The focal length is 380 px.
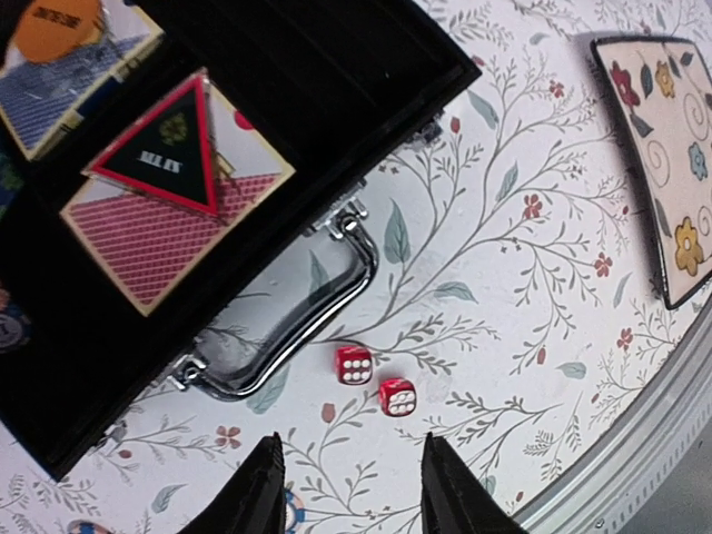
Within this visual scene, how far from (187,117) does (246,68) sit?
0.040 metres

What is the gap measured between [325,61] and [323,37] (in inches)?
0.72

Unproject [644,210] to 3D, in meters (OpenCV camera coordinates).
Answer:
(0.223, -0.039, 0.229)

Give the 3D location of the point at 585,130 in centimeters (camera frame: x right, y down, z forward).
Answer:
(16.0, -9.0, 21.6)

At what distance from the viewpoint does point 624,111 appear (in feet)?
0.667

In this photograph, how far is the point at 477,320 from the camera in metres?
0.200

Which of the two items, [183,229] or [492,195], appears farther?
[492,195]

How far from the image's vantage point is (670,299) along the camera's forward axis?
21.5 centimetres

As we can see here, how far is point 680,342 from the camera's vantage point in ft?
0.802

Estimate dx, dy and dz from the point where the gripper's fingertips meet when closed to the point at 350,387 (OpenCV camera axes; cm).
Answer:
(-0.1, 1.3, 9.3)

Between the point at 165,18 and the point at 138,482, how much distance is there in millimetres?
245

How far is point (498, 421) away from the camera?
205mm

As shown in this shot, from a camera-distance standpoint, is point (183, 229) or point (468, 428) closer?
point (183, 229)

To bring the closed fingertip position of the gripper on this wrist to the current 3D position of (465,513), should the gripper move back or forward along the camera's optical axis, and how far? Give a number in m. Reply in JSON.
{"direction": "back", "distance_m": 0.036}

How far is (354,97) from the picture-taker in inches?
6.53

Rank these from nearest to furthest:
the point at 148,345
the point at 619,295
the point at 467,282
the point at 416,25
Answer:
the point at 148,345 < the point at 416,25 < the point at 467,282 < the point at 619,295

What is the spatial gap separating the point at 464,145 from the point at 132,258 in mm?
176

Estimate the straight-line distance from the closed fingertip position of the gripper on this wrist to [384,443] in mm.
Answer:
110

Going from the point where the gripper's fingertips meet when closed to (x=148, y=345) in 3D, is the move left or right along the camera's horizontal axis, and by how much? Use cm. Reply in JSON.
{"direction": "left", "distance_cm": 8.4}

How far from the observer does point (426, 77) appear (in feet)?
0.558

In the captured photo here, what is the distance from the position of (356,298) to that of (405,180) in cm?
6.5

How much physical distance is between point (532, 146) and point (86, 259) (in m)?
0.246

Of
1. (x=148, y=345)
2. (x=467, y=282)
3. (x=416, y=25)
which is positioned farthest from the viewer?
(x=467, y=282)

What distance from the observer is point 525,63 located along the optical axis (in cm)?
20.7

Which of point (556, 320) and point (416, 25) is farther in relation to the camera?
point (556, 320)

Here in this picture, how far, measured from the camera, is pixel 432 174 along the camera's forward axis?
194 millimetres

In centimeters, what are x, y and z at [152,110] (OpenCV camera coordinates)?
(-8.1, -6.1, 13.2)
